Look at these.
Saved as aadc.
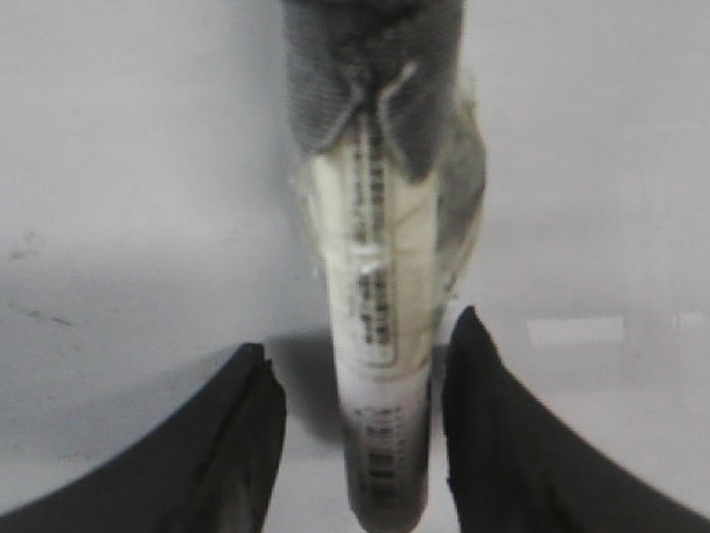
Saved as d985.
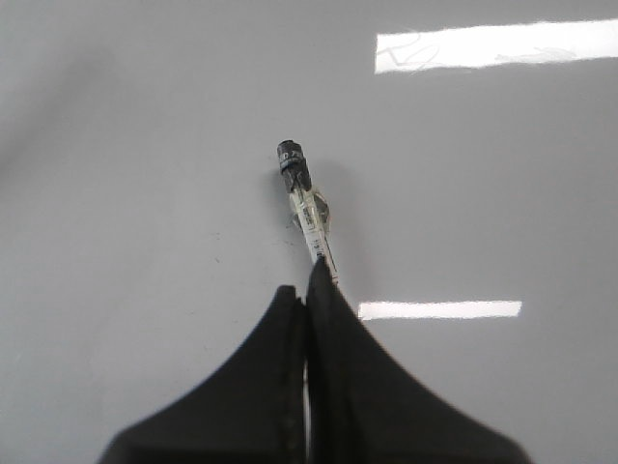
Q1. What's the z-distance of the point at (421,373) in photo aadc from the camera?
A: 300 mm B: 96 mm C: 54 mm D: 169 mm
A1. B

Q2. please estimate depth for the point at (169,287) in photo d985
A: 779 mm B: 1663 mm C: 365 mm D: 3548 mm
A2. C

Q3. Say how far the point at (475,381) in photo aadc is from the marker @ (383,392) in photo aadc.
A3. 14 mm.

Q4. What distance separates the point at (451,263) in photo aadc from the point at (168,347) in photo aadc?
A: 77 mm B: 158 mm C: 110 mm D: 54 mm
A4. D

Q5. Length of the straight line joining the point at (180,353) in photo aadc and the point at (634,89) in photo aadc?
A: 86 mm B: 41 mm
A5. A

